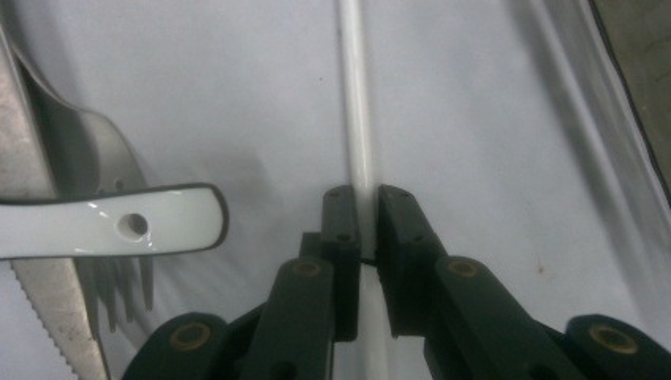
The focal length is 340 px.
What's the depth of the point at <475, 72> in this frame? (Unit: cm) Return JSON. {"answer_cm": 10.5}
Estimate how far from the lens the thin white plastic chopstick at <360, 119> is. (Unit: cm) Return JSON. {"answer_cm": 10.5}
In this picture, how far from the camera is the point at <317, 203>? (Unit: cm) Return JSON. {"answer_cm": 10.8}
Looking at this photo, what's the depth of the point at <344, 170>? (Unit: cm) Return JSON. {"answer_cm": 10.7}
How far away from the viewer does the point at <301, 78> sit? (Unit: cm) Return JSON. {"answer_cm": 10.2}
